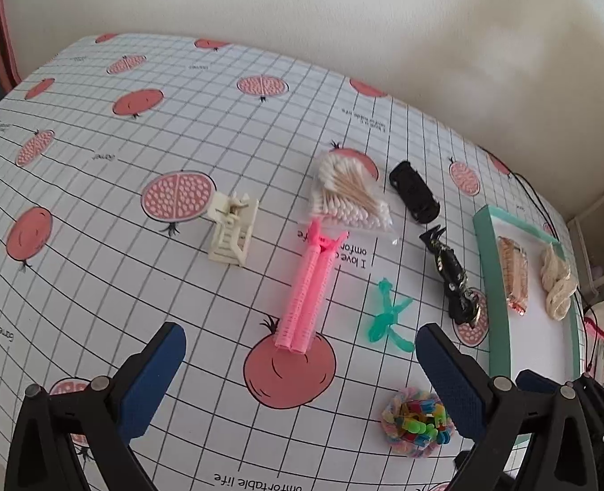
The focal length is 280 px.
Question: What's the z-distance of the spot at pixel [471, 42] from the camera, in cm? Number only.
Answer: 31.1

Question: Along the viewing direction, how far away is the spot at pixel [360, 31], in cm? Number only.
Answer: 37.6

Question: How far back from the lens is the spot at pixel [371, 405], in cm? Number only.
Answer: 19.2

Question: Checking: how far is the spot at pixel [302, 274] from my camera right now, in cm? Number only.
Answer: 20.7

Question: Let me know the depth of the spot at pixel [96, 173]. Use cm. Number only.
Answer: 22.6

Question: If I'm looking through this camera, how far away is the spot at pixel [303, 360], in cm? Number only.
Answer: 19.8

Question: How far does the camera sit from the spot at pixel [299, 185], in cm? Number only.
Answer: 27.2

